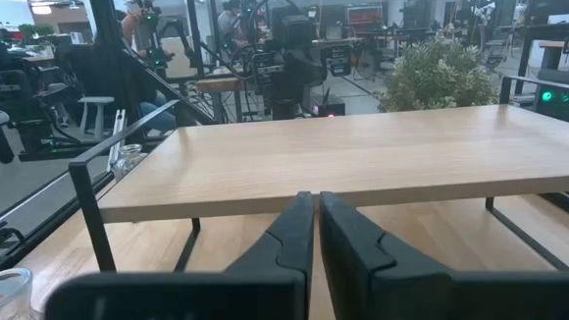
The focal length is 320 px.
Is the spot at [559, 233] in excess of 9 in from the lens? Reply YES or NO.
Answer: YES.
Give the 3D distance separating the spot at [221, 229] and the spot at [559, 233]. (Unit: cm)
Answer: Best guess: 42.1 cm.
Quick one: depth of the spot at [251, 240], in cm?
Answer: Roughly 40.7 cm.
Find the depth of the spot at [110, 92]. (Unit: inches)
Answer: 27.9 in from the camera.
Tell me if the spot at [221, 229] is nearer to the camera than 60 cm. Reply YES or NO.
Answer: YES.
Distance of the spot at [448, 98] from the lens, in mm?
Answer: It's 446 mm away.
